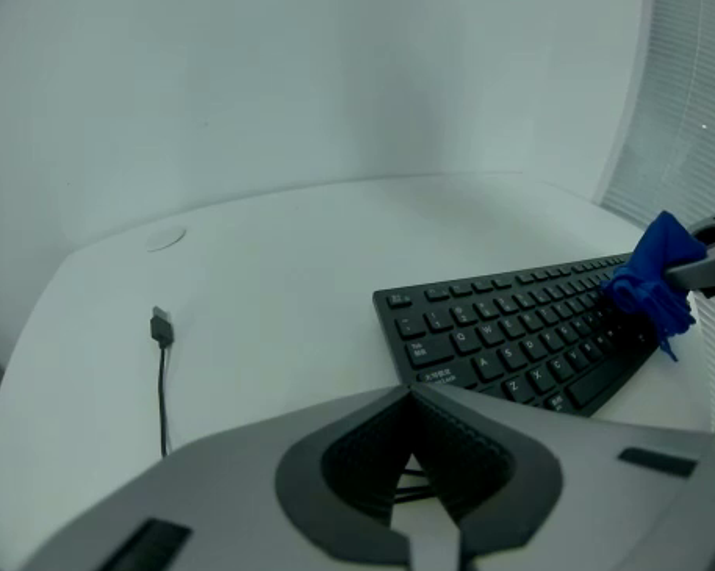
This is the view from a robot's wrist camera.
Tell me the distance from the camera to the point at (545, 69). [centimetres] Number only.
39.9
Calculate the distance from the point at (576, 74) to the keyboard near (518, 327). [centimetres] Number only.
87.7
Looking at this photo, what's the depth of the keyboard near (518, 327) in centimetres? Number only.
13.5
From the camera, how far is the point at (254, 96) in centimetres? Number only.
27.6
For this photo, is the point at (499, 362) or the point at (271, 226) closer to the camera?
point at (499, 362)
